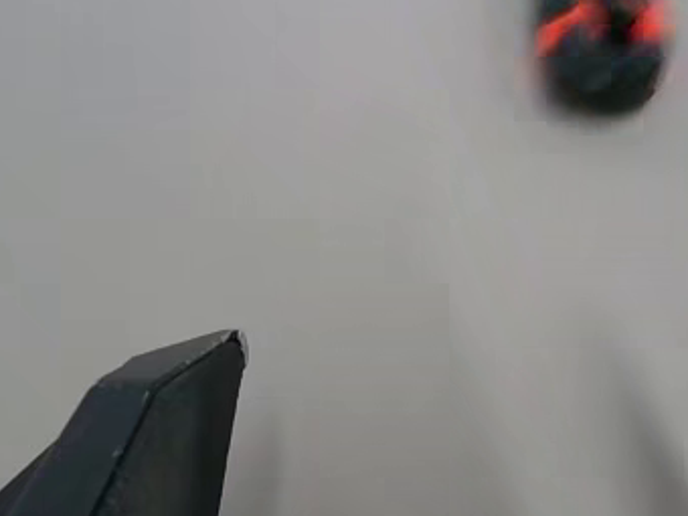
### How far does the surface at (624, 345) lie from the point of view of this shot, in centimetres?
15.8 centimetres

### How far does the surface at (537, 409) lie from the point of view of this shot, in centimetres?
14.8 centimetres

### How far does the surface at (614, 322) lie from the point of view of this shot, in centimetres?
16.2 centimetres

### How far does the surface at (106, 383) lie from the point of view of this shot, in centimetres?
7.9 centimetres

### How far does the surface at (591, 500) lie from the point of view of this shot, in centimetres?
13.6 centimetres

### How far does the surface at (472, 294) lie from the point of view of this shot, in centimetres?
16.7 centimetres

